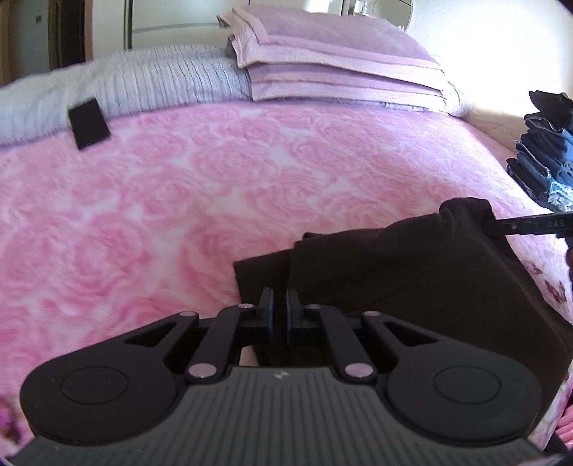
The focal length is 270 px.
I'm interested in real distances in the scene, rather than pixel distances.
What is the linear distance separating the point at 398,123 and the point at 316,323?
72.8cm

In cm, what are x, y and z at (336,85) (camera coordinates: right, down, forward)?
(14.1, -40.1, 64.4)

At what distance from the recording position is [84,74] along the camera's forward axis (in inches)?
16.71

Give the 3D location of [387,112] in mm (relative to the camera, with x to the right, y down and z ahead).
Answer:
(320, -371, 723)

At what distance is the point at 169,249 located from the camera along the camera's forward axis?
0.234 m

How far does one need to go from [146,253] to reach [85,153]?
30.6 centimetres

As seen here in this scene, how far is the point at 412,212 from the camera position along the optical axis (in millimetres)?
343

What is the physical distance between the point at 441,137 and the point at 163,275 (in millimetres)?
783

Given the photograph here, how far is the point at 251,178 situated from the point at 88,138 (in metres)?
0.329

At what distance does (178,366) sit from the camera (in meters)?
0.071

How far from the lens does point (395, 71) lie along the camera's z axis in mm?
642

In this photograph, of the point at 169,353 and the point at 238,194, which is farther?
the point at 238,194

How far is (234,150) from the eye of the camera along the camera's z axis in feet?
1.330

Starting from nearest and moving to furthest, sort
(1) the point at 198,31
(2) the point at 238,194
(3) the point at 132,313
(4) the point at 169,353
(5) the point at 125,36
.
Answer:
(4) the point at 169,353, (3) the point at 132,313, (2) the point at 238,194, (5) the point at 125,36, (1) the point at 198,31

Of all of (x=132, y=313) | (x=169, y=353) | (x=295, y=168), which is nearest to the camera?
(x=169, y=353)

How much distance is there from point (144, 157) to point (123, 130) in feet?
0.504

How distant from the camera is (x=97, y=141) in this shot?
0.380 m

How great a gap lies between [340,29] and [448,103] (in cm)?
53.8

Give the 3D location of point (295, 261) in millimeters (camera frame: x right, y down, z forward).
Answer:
(8, 23, 195)

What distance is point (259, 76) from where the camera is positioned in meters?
0.560

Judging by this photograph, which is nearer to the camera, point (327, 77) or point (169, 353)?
point (169, 353)

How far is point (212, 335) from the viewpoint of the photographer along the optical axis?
8.0 centimetres

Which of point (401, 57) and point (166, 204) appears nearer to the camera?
point (166, 204)
